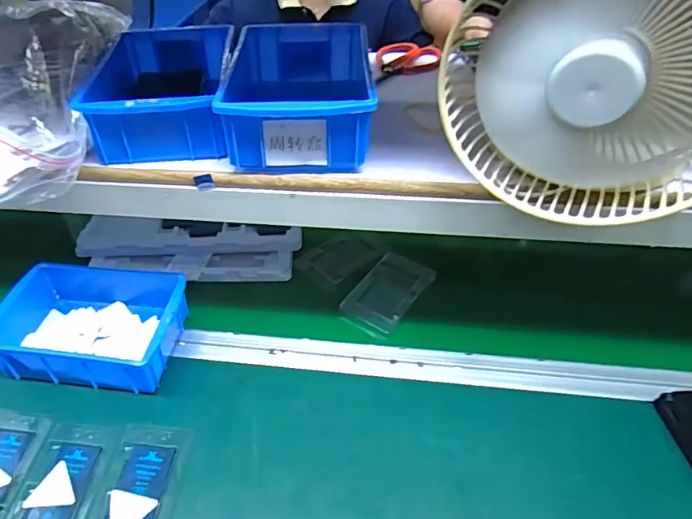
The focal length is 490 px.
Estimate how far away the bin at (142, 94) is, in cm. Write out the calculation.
Edge pixels: (73, 99), (213, 98)
True size ≈ 14.6 cm
Apparent size = √((213 − 73)² + (99 − 98)²) = 140 px
Distance = focal length × true size / apparent size = 490 × 14.6 / 140 = 51.1 cm
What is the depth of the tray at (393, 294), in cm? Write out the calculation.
Edge pixels: (411, 260), (359, 327)
True size ≈ 10.9 cm
Apparent size = √((411 − 359)² + (327 − 260)²) = 85 px
Distance = focal length × true size / apparent size = 490 × 10.9 / 85 = 62.8 cm
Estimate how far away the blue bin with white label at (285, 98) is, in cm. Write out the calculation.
Edge pixels: (212, 103), (378, 102)
True size ≈ 16.4 cm
Apparent size = √((378 − 212)² + (103 − 102)²) = 166 px
Distance = focal length × true size / apparent size = 490 × 16.4 / 166 = 48.4 cm
